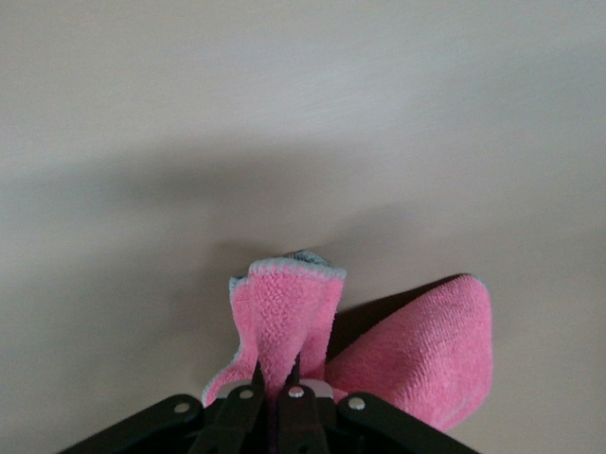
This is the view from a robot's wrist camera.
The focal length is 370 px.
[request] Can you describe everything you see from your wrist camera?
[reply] Your black gripper fingers reach in from the bottom of the view and are pinching a folded pink cloth with grey-blue edging. Behind it is a plain, pale grey surface with soft shadows, and nothing else is in sight.
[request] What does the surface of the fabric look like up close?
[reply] It has a fuzzy, looped texture like terry or microfiber, with faint rows running through it.
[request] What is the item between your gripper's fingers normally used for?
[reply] It looks like a cleaning cloth, which is normally used for wiping or drying surfaces.
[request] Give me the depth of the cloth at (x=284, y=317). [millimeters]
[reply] 144 millimeters
